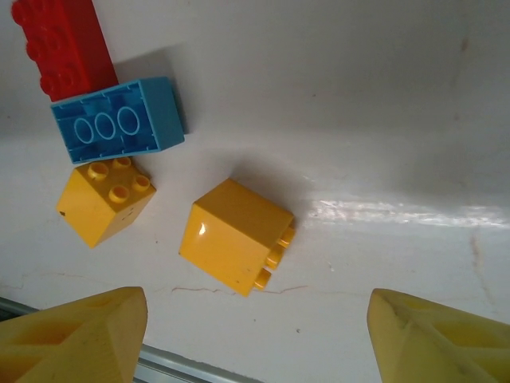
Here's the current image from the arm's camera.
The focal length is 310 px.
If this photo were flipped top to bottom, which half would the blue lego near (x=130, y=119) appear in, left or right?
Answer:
left
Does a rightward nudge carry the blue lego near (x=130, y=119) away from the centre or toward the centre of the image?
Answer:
toward the centre
